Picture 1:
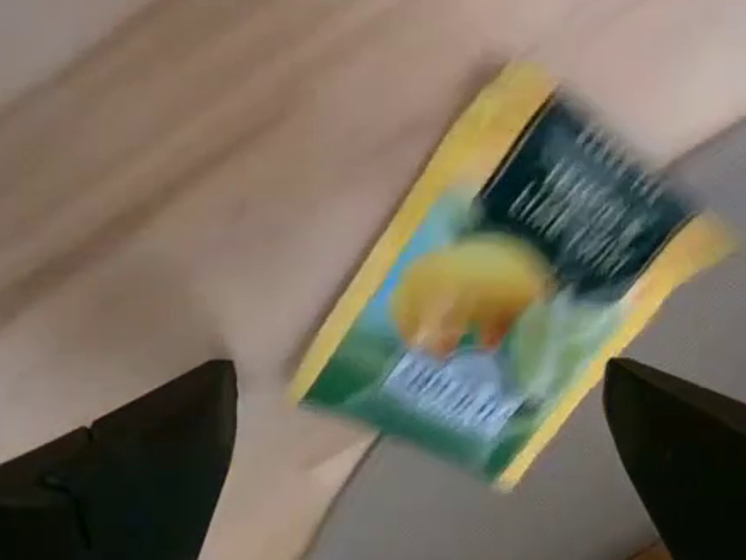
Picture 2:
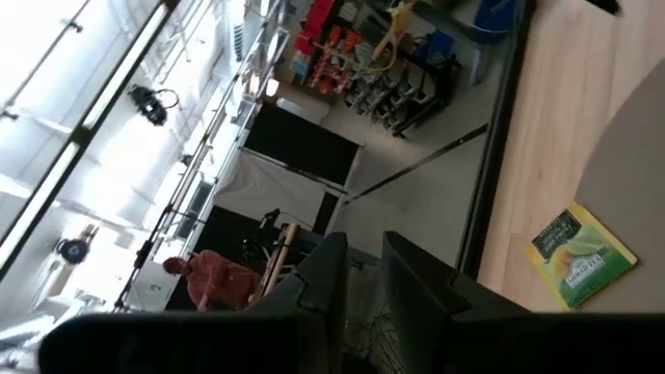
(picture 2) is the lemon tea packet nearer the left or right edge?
right
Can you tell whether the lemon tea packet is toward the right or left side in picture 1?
right
